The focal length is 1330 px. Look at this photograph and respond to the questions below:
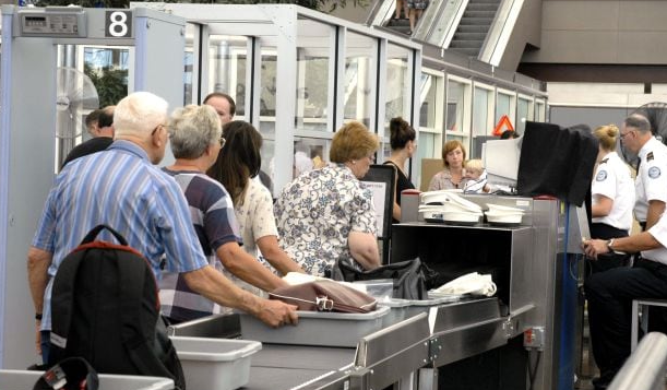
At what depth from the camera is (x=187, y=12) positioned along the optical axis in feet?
26.6

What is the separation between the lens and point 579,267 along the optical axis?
7.83 metres

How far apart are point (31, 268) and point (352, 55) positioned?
5458mm

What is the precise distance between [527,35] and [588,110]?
964 cm

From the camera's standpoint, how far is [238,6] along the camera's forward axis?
8.02 meters

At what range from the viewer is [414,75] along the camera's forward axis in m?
11.2

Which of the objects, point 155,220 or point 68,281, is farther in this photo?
point 155,220

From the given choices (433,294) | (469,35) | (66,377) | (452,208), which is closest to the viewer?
(66,377)

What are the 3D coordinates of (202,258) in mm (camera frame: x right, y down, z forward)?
(-377, 182, 3817)

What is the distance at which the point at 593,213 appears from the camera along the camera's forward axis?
8.82 metres

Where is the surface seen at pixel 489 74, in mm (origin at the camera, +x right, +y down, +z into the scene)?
(2063, -1587, 17525)

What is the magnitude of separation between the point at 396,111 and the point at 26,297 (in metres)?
5.04

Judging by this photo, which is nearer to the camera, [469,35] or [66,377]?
[66,377]

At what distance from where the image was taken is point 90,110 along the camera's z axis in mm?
8696

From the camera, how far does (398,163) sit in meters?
8.62

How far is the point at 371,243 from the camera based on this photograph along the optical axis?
19.3 feet

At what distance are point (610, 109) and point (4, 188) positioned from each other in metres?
15.6

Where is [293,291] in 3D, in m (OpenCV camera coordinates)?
(-0.13, 0.32, 4.35)

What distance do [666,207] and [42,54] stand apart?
490cm

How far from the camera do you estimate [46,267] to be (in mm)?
4190

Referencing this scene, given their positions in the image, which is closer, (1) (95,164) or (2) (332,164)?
(1) (95,164)

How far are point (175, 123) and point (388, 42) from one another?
5.61 m

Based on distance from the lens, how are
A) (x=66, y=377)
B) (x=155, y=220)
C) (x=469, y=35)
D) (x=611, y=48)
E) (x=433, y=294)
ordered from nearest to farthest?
(x=66, y=377) < (x=155, y=220) < (x=433, y=294) < (x=469, y=35) < (x=611, y=48)
